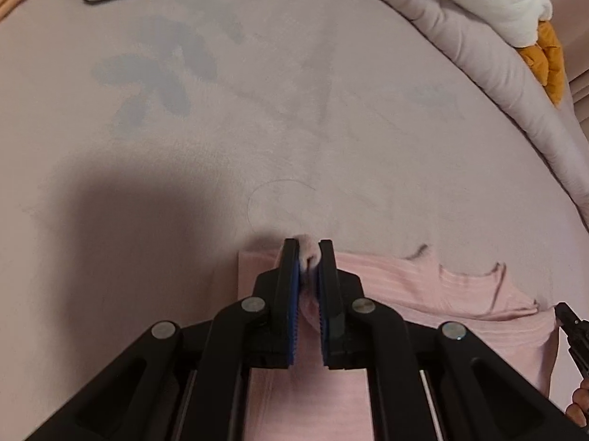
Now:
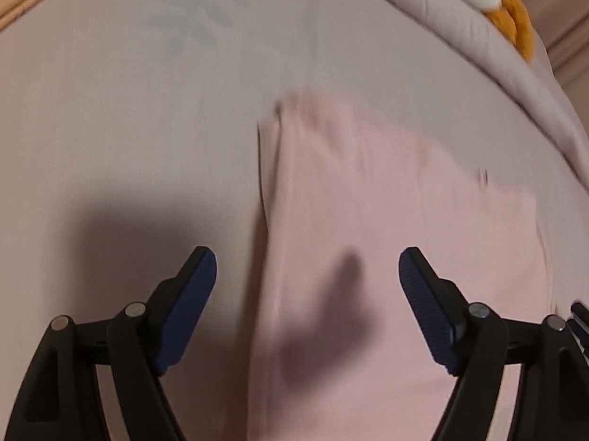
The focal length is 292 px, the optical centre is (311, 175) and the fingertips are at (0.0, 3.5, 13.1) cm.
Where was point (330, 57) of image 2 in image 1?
[342, 121]
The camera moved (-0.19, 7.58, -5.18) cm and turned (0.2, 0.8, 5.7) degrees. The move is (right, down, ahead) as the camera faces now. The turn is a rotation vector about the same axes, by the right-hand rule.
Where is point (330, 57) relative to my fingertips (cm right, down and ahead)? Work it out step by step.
Match in image 1: (342, 121)
Lens distortion: too large to triangulate
Depth by eye ≈ 27.0 cm
Right of the camera ≈ 1.9 cm
Down from the camera ≈ -11.6 cm
Offset = (right, down, depth) - fingertips = (1.9, -11.6, 27.0) - (0.0, 3.5, 13.1) = (1.9, -15.1, 13.9) cm
Between the fingers? no
